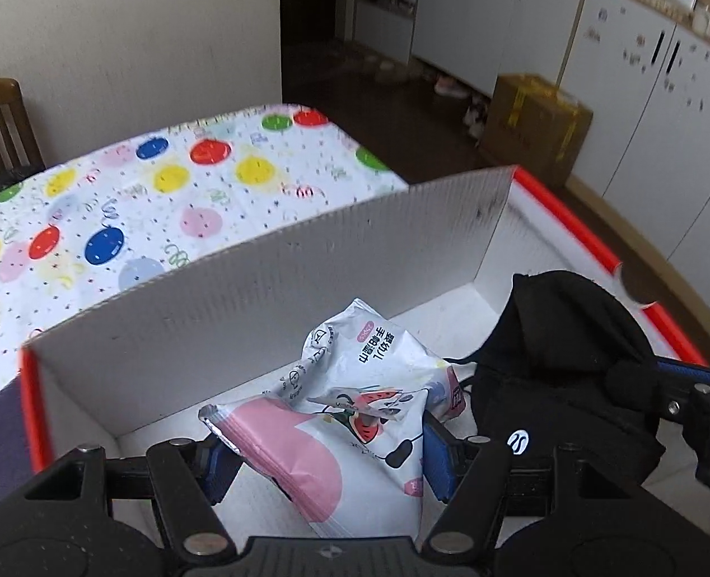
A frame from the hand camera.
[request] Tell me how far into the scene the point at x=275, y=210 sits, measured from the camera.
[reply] Around 35.0 centimetres.
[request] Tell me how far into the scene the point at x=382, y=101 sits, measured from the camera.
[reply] Around 211.8 centimetres.
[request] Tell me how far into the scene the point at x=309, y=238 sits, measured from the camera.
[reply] Around 19.0 centimetres.
